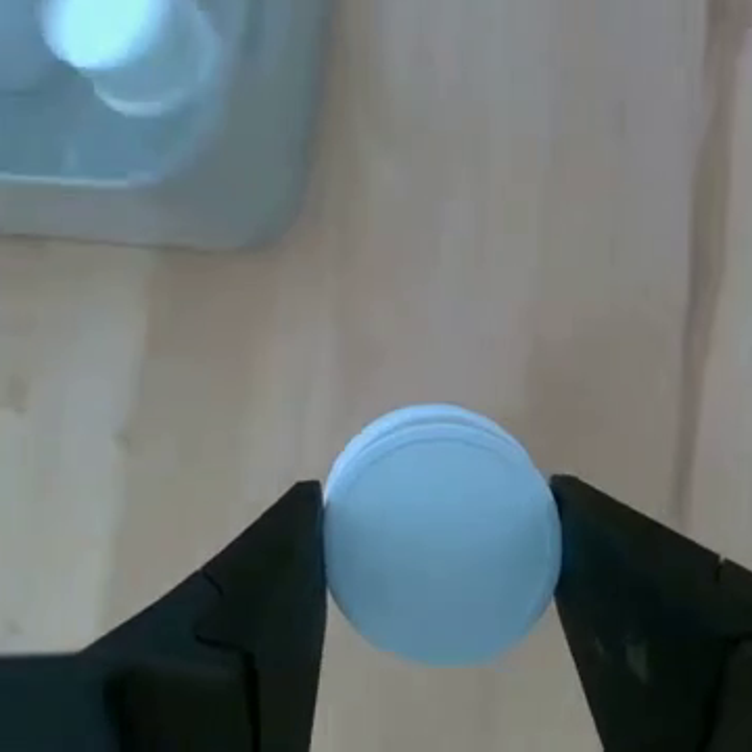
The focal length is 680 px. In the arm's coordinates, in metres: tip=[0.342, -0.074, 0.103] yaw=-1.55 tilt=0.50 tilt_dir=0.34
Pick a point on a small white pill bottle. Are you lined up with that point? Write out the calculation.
Small white pill bottle: at (439, 537)
Going straight down, the gripper lands at: (429, 500)
Offset right in the image ≈ 0.002 m
Offset up in the image ≈ -0.005 m
Image right, in the arm's axes = (cos(yaw), sin(yaw)) = (cos(-1.55), sin(-1.55)) = (0.021, -1.000)
Image up, in the arm's axes = (-sin(yaw), cos(yaw)) = (1.000, 0.021)
Move = offset right · image right + offset up · image up = 0.002 · (0.021, -1.000) + (-0.005) · (1.000, 0.021) = (-0.005, -0.002) m
Goal = tip + move = (0.342, -0.074) + (-0.005, -0.002) = (0.337, -0.076) m
Length of the move = √((-0.005)² + (-0.002)²) = 0.005 m
Lined up (within 0.02 m)? 0.005 < 0.02, so yes
